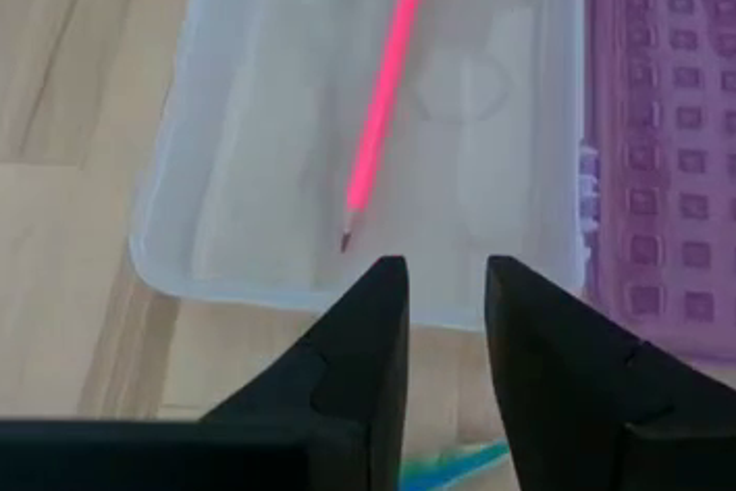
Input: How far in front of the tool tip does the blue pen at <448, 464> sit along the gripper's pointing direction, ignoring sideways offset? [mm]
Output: About 61 mm.
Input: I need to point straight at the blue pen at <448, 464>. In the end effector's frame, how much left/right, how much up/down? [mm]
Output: Right: 10 mm, down: 99 mm.
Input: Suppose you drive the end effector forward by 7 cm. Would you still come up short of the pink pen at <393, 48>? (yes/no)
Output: Yes
